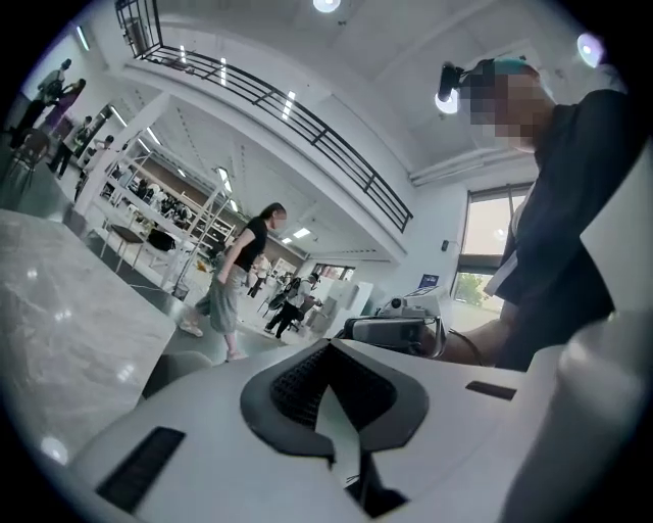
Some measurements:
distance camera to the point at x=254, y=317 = 336.3 cm
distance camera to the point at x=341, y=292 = 336.3 cm
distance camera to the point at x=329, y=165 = 212.0 cm
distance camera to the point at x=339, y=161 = 248.9 cm
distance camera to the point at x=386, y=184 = 291.2 cm
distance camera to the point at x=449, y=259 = 215.2 cm
